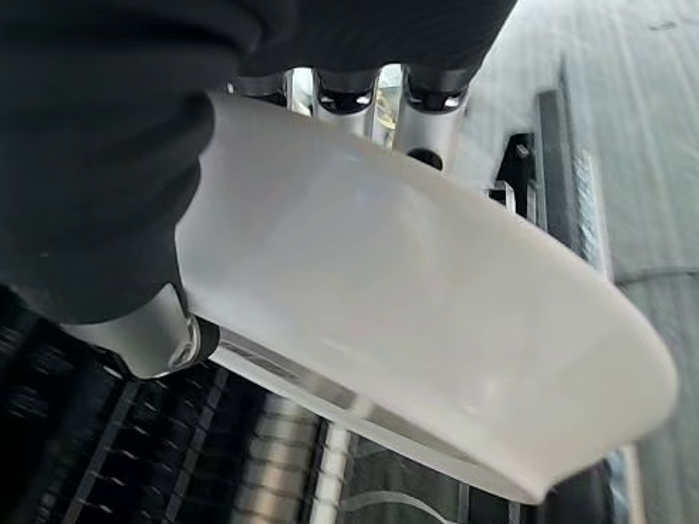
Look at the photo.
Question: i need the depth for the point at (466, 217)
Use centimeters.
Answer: 8.6

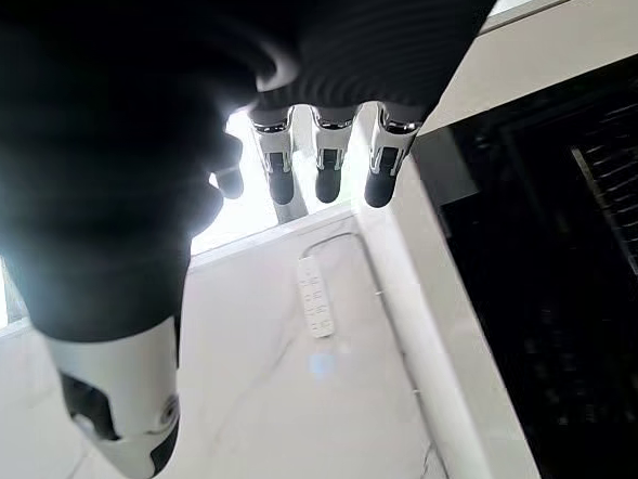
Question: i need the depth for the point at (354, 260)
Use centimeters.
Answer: 75.7

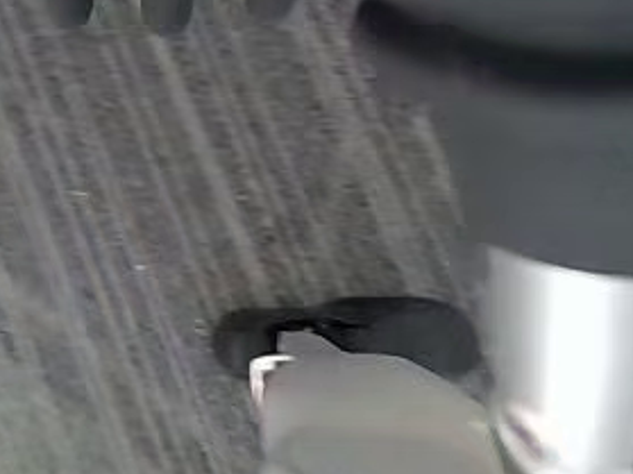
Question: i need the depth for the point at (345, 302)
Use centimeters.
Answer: 55.9

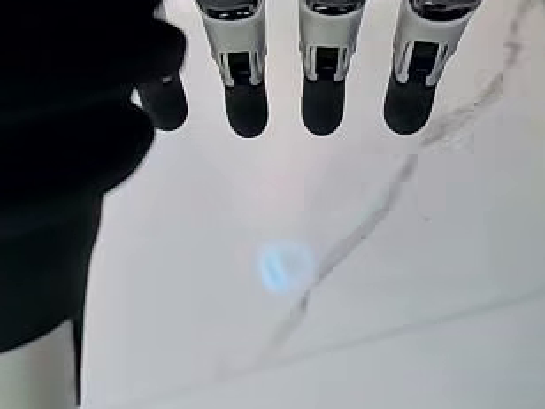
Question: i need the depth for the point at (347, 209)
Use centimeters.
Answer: 48.2

